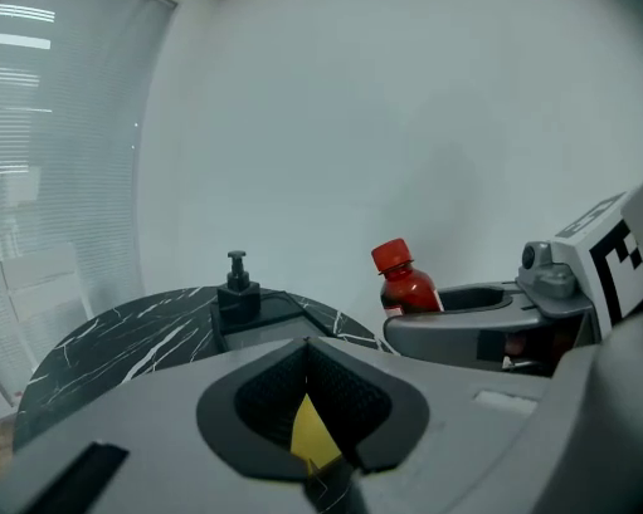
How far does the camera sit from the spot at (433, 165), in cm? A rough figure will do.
48
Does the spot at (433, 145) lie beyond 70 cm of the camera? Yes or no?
No
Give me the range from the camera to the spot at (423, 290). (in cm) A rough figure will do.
13
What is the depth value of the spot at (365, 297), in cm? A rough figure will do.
63
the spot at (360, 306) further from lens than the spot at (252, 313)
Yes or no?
Yes
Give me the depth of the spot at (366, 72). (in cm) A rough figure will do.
47
